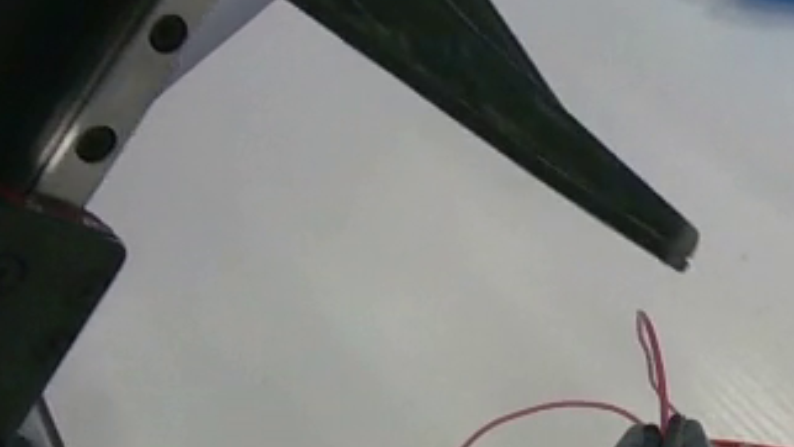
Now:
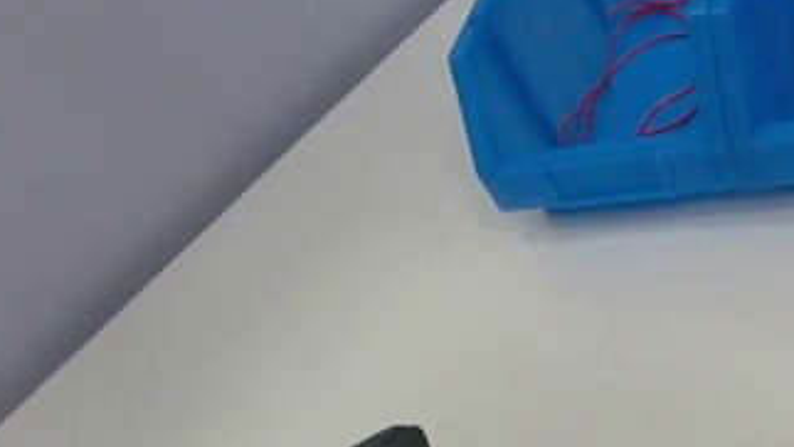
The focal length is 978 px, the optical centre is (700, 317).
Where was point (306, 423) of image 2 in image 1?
[447, 181]
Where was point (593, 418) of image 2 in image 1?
[753, 250]
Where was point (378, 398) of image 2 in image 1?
hidden
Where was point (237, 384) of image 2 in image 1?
[381, 118]
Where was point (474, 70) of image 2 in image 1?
out of view
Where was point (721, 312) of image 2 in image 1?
out of view
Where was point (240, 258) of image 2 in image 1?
out of view
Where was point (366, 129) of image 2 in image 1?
out of view
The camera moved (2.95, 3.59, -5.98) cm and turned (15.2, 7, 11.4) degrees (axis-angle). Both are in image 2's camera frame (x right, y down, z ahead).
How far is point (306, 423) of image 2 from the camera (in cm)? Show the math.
Same point in image 1: (447, 181)
Lens distortion: small
Without the rotation = (447, 181) rotated by (-15.2, -7, -11.4) degrees = (316, 508)
Shift in y = 508 − 423 = 85 px
Pixels from centre = 508 − 317 = 191 px
Depth = (focal length × move down − pixels from centre × move ahead) ÷ shift = (978 × 3.59 − 191 × (-5.98)) ÷ 85 = (3511.02 − (-1142.18)) ÷ 85 = 4653.2 ÷ 85 = 54.7 cm
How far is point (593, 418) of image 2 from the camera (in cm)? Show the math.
Same point in image 1: (753, 250)
Lens distortion: small
Without the rotation = (753, 250) rotated by (-15.2, -7, -11.4) degrees = (645, 513)
Shift in y = 513 − 418 = 95 px
Pixels from centre = 513 − 317 = 196 px
Depth = (focal length × move down − pixels from centre × move ahead) ÷ shift = (978 × 3.59 − 196 × (-5.98)) ÷ 95 = (3511.02 − (-1172.08)) ÷ 95 = 4683.1 ÷ 95 = 49.3 cm
